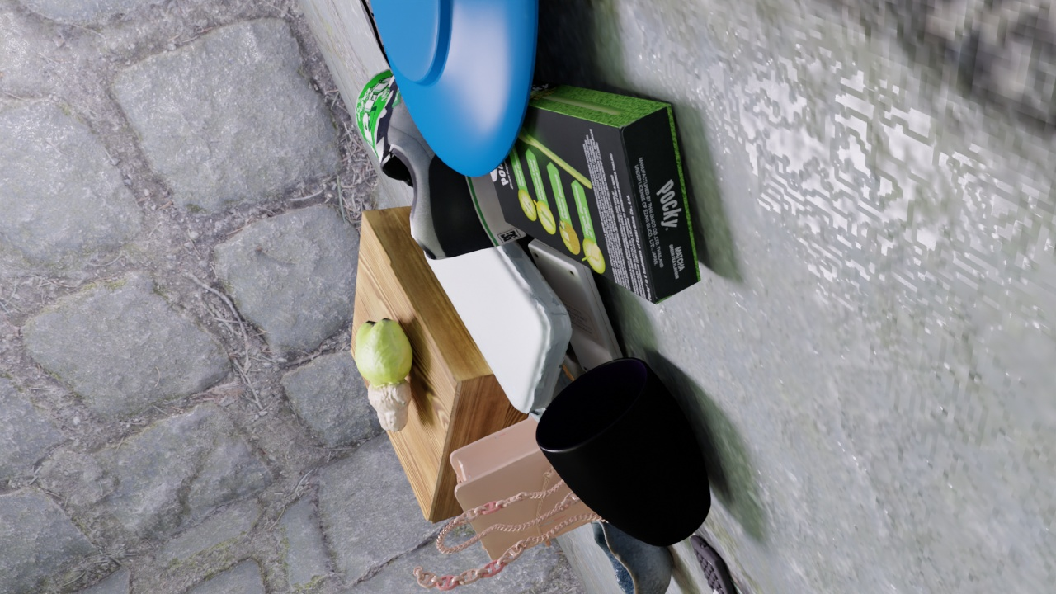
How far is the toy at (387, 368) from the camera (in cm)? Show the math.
Endpoints: (366, 321), (404, 427)
Actual size ≈ 11.4 cm
Size in pixels = √((404 − 366)² + (427 − 321)²) = 113 px
Focal length ≈ 760 px
Distance = focal length × actual size / size in pixels = 760 × 11.4 / 113 = 76.7 cm
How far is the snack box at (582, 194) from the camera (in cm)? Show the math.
Endpoints: (648, 99), (648, 301)
Actual size ≈ 9.8 cm
Size in pixels = 301 − 99 = 202 px
Distance = focal length × actual size / size in pixels = 760 × 9.8 / 202 = 36.9 cm
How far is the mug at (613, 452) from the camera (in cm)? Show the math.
Endpoints: (574, 380), (690, 536)
Actual size ≈ 12.5 cm
Size in pixels = √((690 − 574)² + (536 − 380)²) = 194 px
Distance = focal length × actual size / size in pixels = 760 × 12.5 / 194 = 49.0 cm
